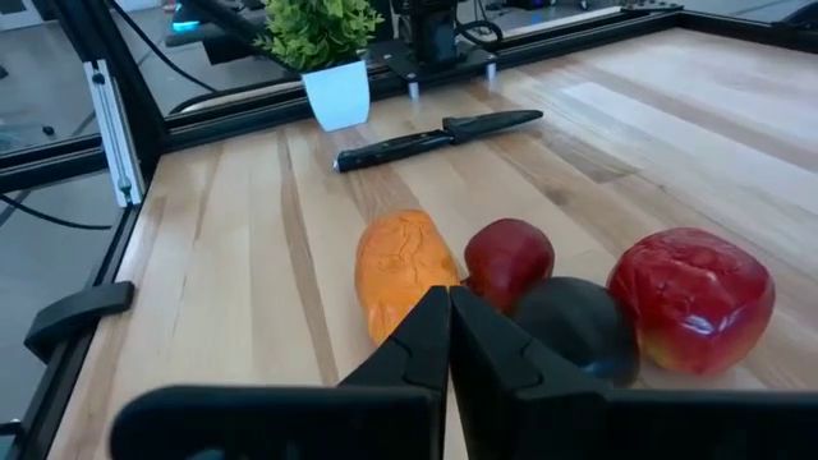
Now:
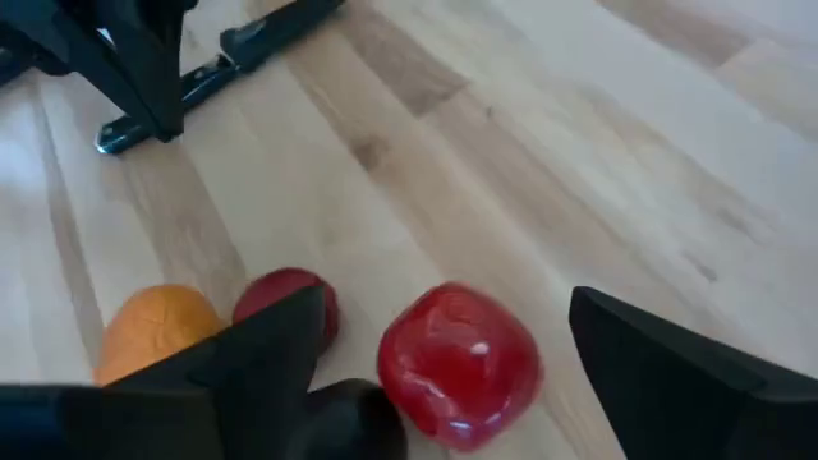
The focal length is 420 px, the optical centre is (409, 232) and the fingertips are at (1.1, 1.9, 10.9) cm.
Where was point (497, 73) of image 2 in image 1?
[665, 169]
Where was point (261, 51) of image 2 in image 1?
[471, 133]
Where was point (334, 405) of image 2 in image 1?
[582, 283]
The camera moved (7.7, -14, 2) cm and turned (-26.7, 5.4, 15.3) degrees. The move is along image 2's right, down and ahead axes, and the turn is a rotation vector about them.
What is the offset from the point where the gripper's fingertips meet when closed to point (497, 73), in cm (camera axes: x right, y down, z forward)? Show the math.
In image 1: (665, 169)
Lens distortion: small
With the camera's turn undone = (665, 169) rotated by (26.7, -5.4, -15.3) degrees = (609, -132)
Parallax in y = -132 - 73 = -205 px
Pixels from centre = -132 - 232 = -364 px
Depth = (focal length * move down - pixels from centre * move ahead) / parallax = (420 * (-14) - (-364) * 2) / (-205) = (-5880 - (-728)) / (-205) = -5152 / (-205) = 25.1 cm
Right of the camera = (x - centre x) * depth / focal length = (497 - 409) * 25.1 / 420 = 5.3 cm
Down from the camera = (y - centre y) * depth / focal length = (73 - 232) * 25.1 / 420 = -9.5 cm
From the fingertips = (right, down, depth) - fingertips = (5.3, -9.5, 25.1) - (1.1, 1.9, 10.9) = (4.2, -11.4, 14.2) cm
Would the fingertips close on that exact spot? no
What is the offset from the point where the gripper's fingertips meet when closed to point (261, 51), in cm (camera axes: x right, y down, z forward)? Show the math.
In image 1: (471, 133)
Lens distortion: small
With the camera's turn undone = (471, 133) rotated by (26.7, -5.4, -15.3) degrees = (375, -128)
Parallax in y = -128 - 51 = -179 px
Pixels from centre = -128 - 232 = -360 px
Depth = (focal length * move down - pixels from centre * move ahead) / parallax = (420 * (-14) - (-360) * 2) / (-179) = (-5880 - (-720)) / (-179) = -5160 / (-179) = 28.8 cm
Right of the camera ≈ -10.3 cm
Down from the camera ≈ -12.5 cm
From the fingertips = (right, down, depth) - fingertips = (-10.3, -12.5, 28.8) - (1.1, 1.9, 10.9) = (-11.4, -14.4, 17.9) cm
Would the fingertips close on that exact spot? no
